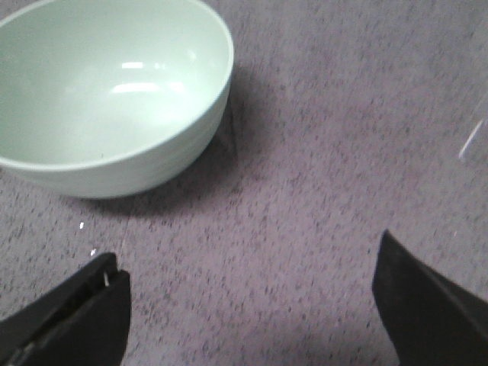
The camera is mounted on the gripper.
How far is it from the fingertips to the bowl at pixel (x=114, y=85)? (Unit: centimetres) 29.4 cm
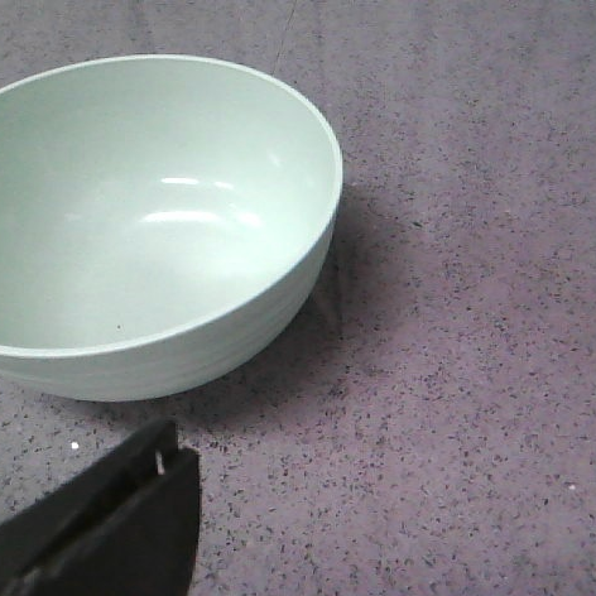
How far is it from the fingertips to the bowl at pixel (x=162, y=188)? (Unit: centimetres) 30.0 cm
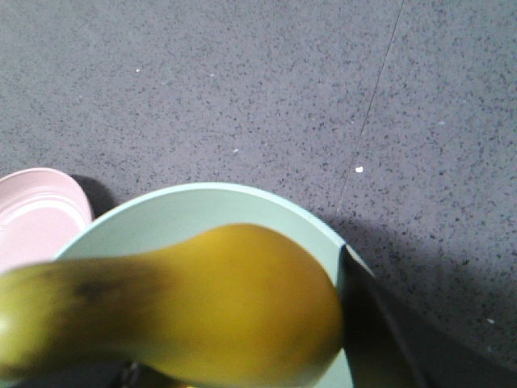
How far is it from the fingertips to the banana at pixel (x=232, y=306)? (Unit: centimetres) 4.6 cm
